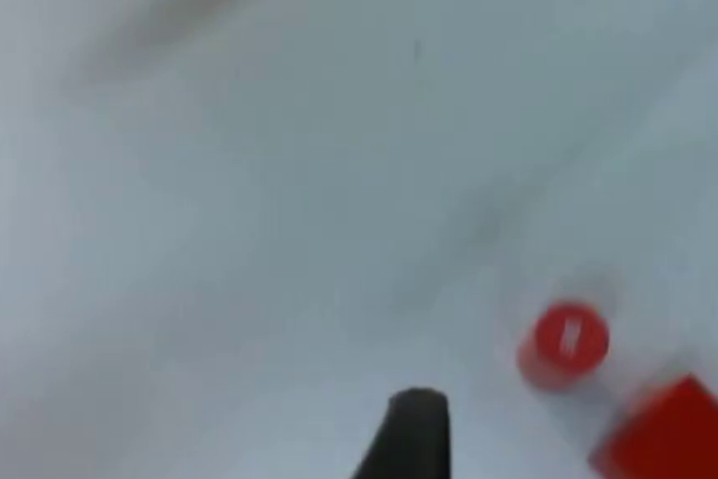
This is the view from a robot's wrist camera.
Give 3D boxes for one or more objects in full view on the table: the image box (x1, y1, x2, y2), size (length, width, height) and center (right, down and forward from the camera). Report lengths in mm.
1. red cylinder: [517, 300, 609, 391], [30, 28, 58], [82, 47, 414] mm

